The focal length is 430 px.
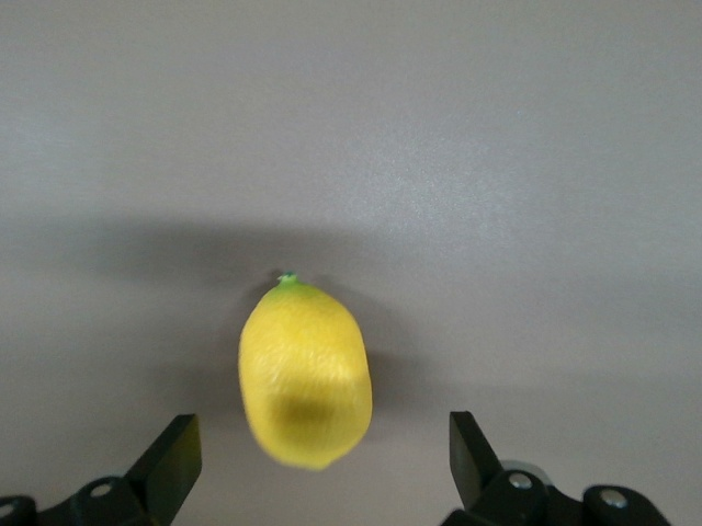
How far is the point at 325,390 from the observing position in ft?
0.590

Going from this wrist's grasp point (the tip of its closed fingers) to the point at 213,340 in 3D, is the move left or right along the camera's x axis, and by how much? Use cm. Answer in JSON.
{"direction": "left", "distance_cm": 6.5}

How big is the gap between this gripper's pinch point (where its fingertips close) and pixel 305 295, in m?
0.061

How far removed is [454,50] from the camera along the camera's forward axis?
0.218m

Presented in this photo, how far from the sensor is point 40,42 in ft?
0.696

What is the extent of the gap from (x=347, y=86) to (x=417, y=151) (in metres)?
0.050

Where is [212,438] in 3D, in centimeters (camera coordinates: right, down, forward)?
(-7.9, 9.7, 23.5)

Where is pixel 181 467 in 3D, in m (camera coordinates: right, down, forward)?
(-0.054, 0.064, 0.133)

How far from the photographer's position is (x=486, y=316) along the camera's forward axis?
0.761 ft

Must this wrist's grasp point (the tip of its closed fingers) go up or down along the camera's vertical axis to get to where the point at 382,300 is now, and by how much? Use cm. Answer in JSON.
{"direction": "up", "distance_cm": 4.0}

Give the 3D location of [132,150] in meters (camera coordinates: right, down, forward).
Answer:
(-0.115, -0.059, 0.218)

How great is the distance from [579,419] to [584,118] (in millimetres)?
166

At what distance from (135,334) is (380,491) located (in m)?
0.162

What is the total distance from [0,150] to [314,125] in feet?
0.532

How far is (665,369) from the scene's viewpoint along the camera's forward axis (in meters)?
0.238

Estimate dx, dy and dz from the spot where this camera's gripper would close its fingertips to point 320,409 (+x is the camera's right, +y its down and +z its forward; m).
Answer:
(-0.003, 0.001, 0.015)

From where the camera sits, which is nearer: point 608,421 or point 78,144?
point 78,144

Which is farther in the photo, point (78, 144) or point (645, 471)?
point (645, 471)

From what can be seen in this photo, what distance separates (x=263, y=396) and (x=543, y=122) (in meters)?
0.196

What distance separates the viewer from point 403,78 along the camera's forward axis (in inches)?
8.60

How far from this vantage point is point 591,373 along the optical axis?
0.237 m

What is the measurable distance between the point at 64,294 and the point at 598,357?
29.4cm

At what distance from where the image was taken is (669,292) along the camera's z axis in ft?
0.765

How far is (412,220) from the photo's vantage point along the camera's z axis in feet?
0.741

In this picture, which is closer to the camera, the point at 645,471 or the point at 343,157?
the point at 343,157
